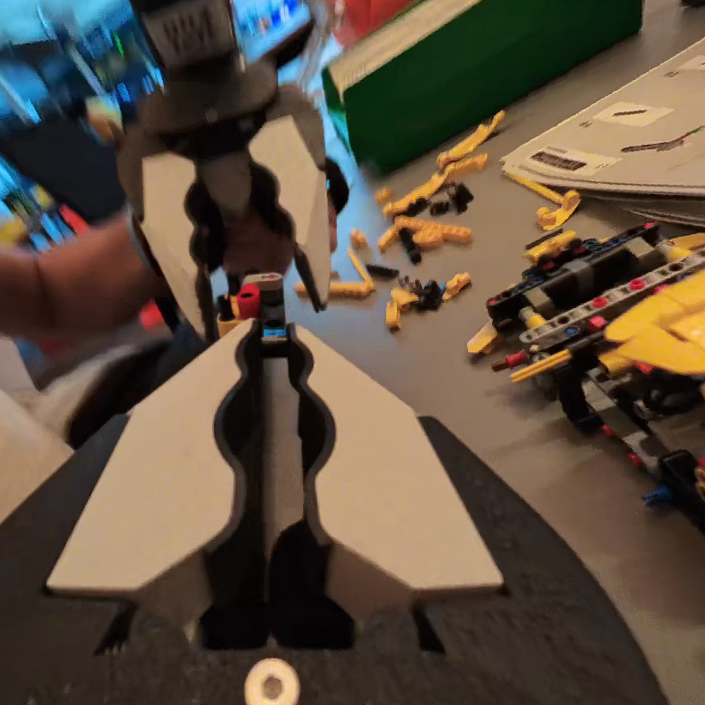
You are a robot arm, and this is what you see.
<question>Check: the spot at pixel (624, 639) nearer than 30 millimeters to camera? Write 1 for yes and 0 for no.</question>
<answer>0</answer>
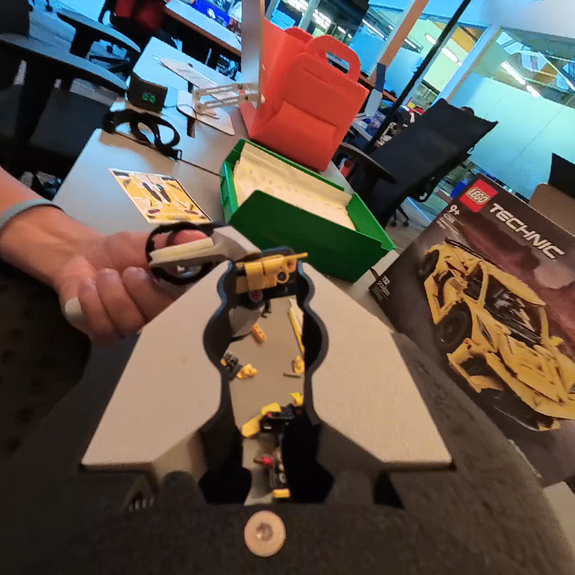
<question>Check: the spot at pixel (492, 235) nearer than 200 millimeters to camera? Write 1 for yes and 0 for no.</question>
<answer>0</answer>
